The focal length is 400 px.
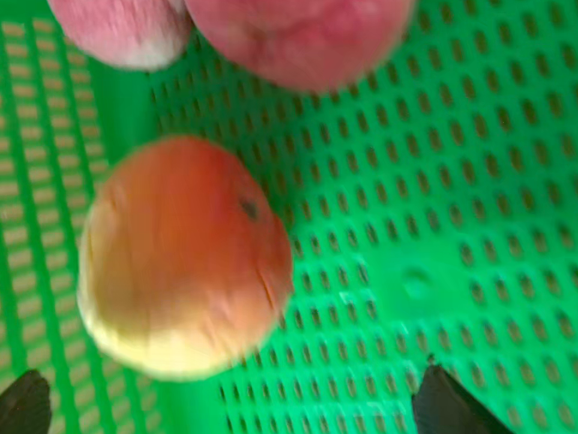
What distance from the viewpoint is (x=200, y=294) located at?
10.5 centimetres

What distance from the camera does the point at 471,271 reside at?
0.452 feet

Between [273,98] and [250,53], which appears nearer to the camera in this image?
[250,53]

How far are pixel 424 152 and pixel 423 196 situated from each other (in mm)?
13

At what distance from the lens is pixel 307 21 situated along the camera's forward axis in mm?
95

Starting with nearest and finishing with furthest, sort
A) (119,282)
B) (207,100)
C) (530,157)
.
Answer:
(119,282), (530,157), (207,100)

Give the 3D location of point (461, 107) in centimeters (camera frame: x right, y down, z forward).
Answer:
(5.3, -3.3, 13.1)

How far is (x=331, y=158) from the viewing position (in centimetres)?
14.4

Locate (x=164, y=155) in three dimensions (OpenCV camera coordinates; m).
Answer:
(-0.037, -0.017, 0.112)

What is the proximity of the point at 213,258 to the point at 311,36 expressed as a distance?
0.059 metres

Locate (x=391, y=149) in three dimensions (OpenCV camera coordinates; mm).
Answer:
(33, -22, 139)

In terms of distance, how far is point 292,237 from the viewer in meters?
0.151

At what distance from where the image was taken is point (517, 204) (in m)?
0.132

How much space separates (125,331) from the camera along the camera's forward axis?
0.343ft

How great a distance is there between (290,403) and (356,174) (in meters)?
0.083

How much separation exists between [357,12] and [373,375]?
0.111 meters

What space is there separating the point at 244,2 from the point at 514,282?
11.0 centimetres

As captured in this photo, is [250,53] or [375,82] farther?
[375,82]

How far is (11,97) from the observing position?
0.127 m

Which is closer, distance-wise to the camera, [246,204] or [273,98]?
[246,204]

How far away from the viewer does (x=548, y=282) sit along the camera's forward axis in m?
0.133

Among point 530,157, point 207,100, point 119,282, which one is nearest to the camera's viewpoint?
point 119,282

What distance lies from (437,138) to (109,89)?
12.6cm
